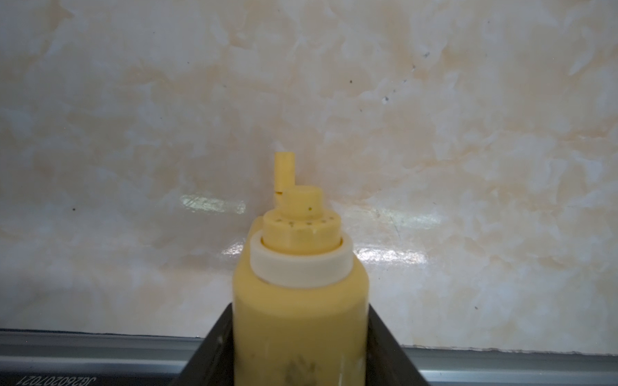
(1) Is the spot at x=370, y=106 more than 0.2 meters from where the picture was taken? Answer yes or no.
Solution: no
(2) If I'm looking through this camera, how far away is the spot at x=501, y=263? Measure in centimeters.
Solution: 16 centimeters
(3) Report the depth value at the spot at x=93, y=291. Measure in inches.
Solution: 5 inches
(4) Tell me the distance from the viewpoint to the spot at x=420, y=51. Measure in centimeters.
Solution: 13 centimeters
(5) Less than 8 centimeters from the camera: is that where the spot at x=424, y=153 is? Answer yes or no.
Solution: no
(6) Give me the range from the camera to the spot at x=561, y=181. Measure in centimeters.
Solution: 16 centimeters
